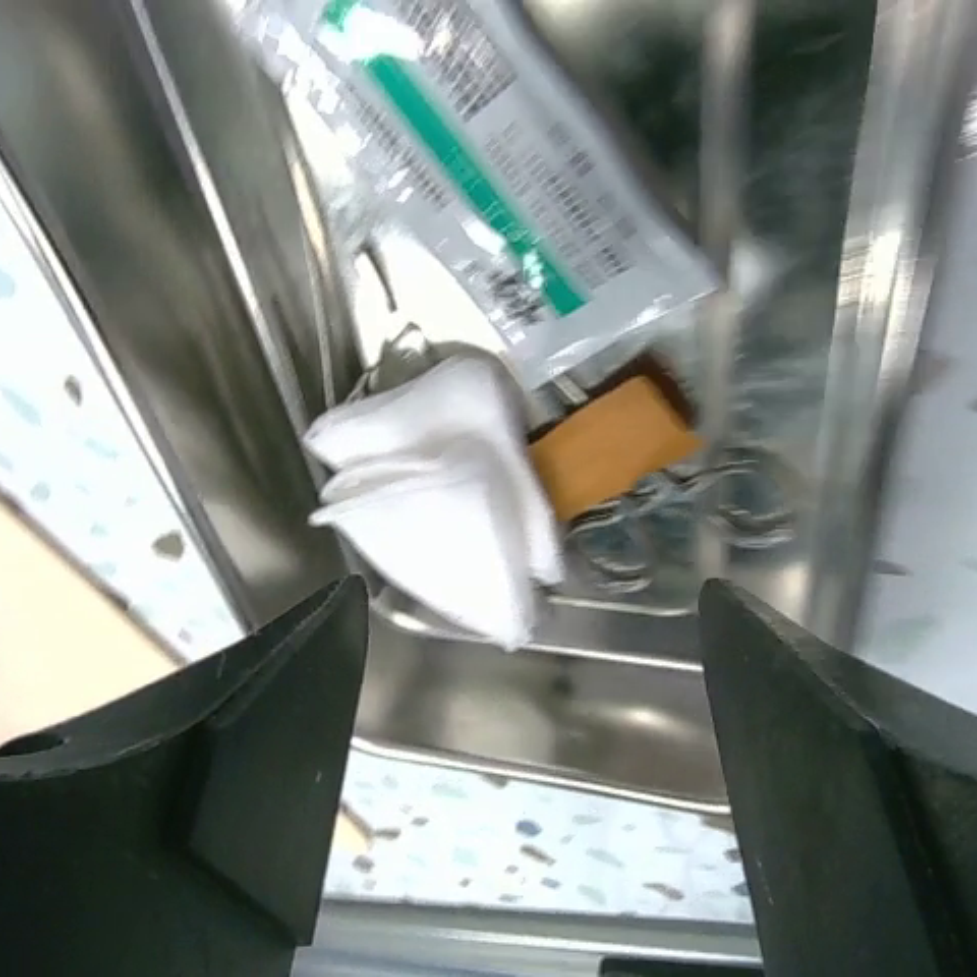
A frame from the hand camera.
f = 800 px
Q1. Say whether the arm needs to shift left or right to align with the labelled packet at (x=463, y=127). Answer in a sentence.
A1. Compared with the jaws, the labelled packet at (x=463, y=127) is off to the left.

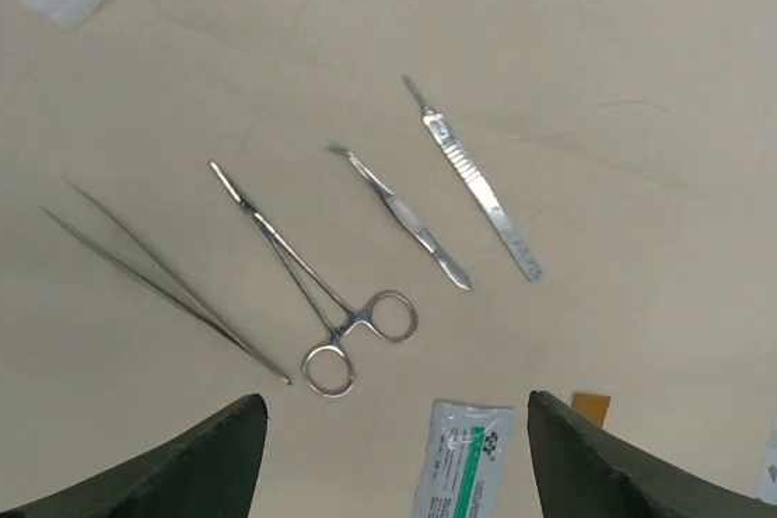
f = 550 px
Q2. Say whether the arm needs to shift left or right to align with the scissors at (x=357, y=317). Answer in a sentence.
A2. Compared with the jaws, the scissors at (x=357, y=317) is off to the left.

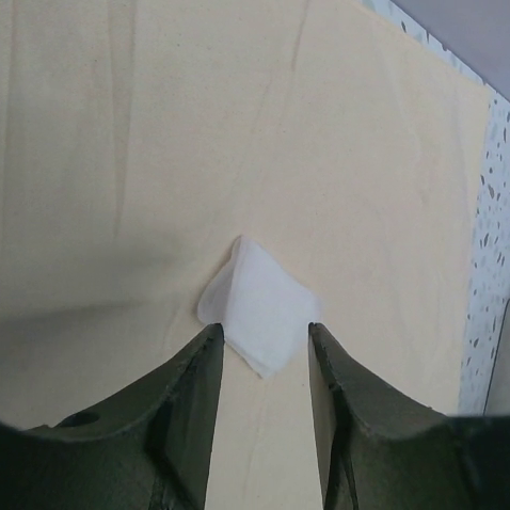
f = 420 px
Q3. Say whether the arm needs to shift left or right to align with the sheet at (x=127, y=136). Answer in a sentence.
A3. Compared with the jaws, the sheet at (x=127, y=136) is off to the left.

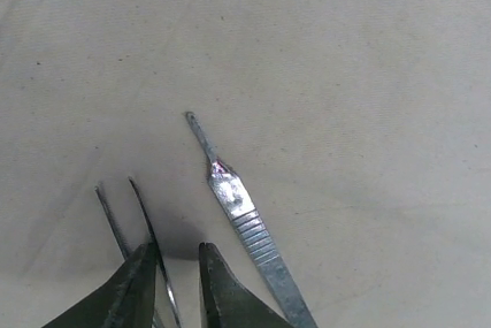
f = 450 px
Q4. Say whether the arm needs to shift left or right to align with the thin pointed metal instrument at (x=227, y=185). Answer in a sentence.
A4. Compared with the jaws, the thin pointed metal instrument at (x=227, y=185) is off to the right.

